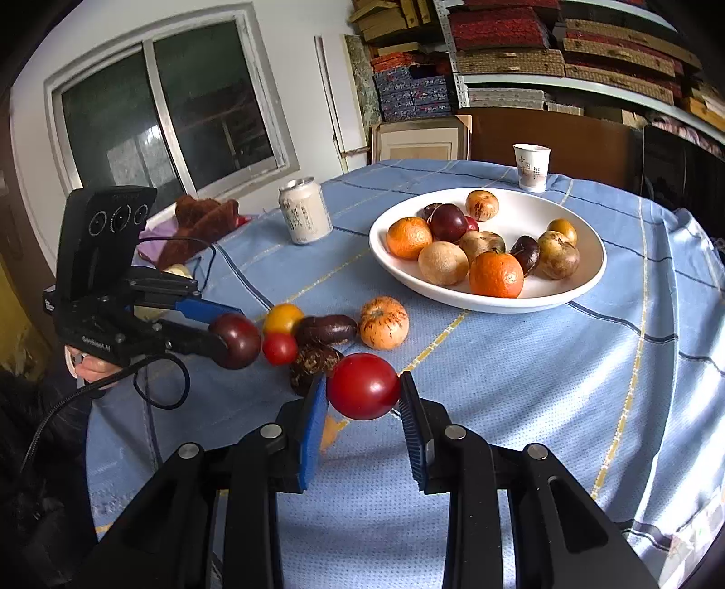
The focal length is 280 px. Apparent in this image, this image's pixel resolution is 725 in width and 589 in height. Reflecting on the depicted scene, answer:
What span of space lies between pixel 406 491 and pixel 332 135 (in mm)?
1718

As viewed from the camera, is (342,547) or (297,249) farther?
(297,249)

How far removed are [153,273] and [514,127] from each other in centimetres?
141.5

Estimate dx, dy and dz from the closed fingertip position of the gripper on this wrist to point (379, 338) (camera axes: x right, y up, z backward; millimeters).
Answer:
(10, 16, -68)

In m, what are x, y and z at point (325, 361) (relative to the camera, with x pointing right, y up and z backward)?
(-0.027, -0.036, -0.188)

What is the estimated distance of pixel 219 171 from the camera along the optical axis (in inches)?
46.95

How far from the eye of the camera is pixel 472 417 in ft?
0.501

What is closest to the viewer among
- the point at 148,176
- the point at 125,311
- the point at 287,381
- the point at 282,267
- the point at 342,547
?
the point at 342,547

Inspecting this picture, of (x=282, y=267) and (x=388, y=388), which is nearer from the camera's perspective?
(x=388, y=388)

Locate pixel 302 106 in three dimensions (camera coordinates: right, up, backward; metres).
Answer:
(-0.340, 1.119, -1.222)

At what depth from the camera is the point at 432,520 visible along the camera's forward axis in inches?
4.33

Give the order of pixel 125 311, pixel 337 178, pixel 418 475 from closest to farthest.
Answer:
pixel 418 475 → pixel 125 311 → pixel 337 178

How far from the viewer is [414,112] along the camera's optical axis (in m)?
1.340

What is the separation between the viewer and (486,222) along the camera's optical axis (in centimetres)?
32.5

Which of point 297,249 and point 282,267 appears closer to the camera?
point 282,267

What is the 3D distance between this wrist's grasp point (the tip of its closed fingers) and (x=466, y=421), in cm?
7.1

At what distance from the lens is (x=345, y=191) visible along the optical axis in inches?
22.49

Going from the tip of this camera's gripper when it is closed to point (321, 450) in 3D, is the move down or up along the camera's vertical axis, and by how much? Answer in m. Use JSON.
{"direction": "down", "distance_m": 0.051}

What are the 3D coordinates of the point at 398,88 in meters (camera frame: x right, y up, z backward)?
(0.204, 1.345, -1.300)

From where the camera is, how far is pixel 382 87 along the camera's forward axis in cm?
136.0

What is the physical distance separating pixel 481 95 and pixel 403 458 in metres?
1.531

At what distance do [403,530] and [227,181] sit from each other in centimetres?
157.0

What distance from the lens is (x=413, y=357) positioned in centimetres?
20.1

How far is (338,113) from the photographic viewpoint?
135.9cm

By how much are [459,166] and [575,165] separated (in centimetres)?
77.8

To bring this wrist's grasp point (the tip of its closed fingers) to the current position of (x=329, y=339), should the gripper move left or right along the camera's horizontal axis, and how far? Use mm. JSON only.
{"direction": "left", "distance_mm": 26}

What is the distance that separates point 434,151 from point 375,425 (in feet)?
4.814
